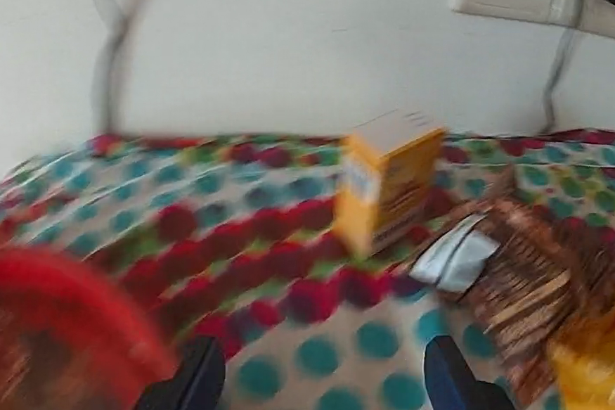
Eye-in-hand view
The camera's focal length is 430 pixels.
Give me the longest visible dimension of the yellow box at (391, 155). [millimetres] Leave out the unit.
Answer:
94
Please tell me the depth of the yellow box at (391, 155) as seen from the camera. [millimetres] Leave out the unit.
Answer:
217
